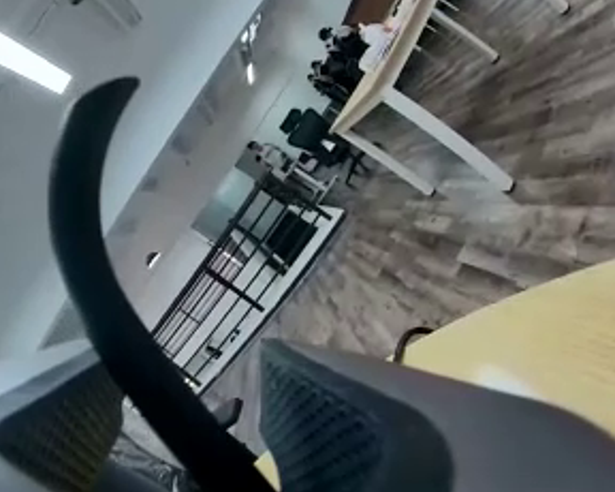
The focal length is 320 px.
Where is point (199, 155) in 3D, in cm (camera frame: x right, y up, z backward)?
(-175.6, 151.9, -504.4)

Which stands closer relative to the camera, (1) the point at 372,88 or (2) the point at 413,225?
(1) the point at 372,88

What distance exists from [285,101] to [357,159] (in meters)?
1.759

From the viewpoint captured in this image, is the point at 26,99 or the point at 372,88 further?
the point at 26,99

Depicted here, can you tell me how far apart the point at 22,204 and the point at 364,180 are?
4.614m

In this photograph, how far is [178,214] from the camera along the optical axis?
16.934ft

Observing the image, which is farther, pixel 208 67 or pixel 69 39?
pixel 208 67

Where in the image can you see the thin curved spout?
(112, 285)

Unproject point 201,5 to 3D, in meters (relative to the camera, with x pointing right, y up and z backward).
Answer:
(-1.129, 3.018, -3.201)

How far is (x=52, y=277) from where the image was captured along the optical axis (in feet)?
11.561

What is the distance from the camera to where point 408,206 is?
2414 millimetres

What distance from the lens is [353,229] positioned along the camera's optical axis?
3225mm

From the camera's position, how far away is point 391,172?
318.3 centimetres

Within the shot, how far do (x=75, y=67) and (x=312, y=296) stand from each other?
12.071 feet

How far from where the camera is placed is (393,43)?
1371 mm

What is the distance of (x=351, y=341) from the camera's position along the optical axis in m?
1.945

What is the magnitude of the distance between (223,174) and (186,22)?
2.498m

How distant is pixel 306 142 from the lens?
3916 millimetres
